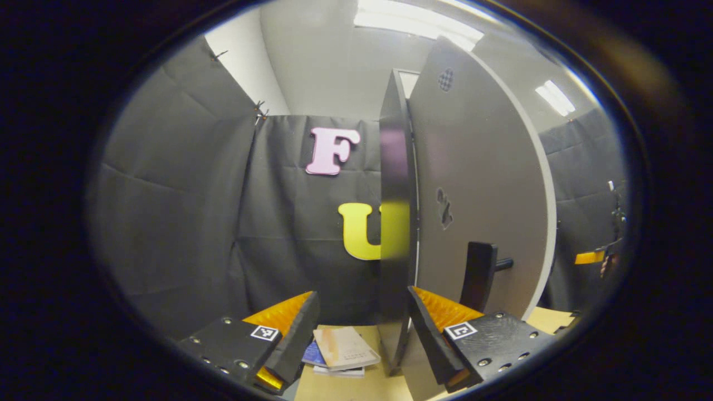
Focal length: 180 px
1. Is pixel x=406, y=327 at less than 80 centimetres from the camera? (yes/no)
yes
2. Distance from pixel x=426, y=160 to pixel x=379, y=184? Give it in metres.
0.671 metres
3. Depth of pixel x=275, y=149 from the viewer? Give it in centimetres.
92.9 centimetres
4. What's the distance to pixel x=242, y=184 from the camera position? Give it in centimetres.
82.8 centimetres
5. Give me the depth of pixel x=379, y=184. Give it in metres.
1.008 metres
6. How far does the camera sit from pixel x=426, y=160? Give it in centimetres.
33.8 centimetres
